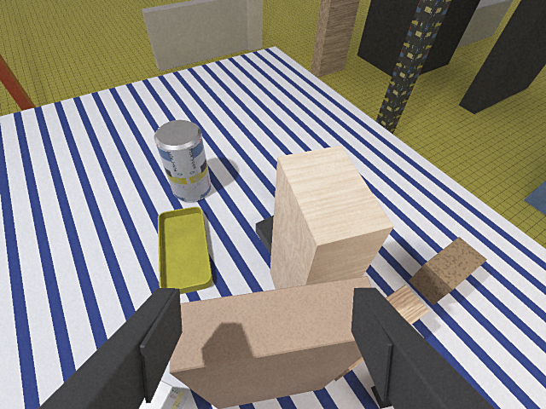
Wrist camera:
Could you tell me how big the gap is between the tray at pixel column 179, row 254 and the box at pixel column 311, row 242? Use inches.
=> 3 inches
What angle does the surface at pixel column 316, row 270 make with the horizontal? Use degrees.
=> 90°
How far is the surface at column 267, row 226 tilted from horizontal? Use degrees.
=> 0°
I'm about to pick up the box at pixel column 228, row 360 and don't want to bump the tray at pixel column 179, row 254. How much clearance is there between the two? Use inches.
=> 4 inches
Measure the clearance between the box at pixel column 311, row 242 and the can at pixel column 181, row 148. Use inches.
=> 7 inches
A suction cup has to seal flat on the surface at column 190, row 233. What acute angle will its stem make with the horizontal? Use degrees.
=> 90°
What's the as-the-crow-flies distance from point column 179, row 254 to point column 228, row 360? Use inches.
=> 12 inches
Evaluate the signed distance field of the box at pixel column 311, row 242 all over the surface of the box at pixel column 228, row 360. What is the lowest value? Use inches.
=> 1 inch
